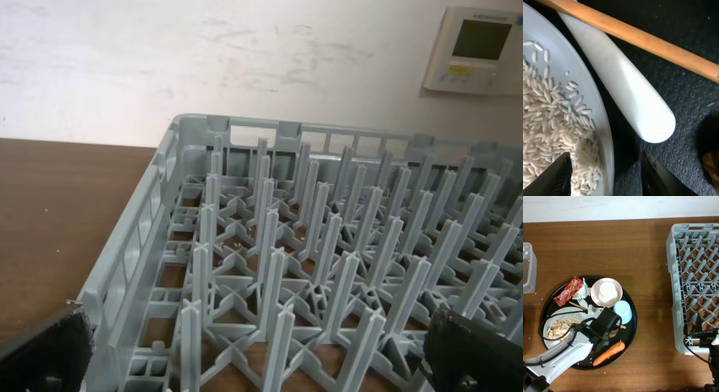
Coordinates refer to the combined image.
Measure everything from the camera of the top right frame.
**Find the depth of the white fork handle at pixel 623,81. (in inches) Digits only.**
3.7

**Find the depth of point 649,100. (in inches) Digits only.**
3.7

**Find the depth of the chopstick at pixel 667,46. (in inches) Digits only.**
3.4

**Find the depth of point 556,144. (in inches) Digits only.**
3.8

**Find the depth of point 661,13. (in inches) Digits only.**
3.9

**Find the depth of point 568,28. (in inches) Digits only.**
3.8

